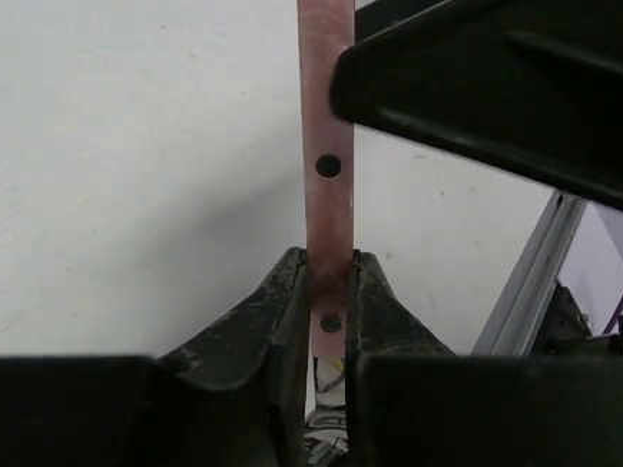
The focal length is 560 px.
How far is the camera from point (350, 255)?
0.14m

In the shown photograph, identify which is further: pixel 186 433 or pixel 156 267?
pixel 156 267

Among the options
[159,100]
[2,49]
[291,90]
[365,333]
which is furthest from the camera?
[291,90]

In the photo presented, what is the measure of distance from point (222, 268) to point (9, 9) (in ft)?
0.50

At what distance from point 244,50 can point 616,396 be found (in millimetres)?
337

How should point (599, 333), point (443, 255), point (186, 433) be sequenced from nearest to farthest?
point (186, 433) → point (443, 255) → point (599, 333)

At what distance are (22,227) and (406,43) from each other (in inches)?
7.49

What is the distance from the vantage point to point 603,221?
0.70m

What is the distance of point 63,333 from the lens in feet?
0.76

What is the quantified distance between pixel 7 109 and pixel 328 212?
17.5cm

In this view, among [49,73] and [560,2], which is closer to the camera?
[560,2]

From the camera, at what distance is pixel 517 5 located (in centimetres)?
9.5

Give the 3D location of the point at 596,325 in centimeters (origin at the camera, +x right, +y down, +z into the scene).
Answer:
(31.3, 10.2, 60.0)

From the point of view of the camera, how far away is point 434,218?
439mm

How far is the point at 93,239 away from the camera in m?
0.25

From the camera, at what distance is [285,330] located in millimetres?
93

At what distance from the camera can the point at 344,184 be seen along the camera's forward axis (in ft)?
0.42

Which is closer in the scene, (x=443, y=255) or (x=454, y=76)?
(x=454, y=76)

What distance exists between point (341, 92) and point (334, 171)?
2.7 cm

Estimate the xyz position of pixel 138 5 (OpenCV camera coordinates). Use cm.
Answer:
(-9.1, -12.1, 29.6)

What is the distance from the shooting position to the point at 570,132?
0.339 ft

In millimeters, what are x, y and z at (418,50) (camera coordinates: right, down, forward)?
(19, -33, 98)

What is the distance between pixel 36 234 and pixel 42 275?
0.02m
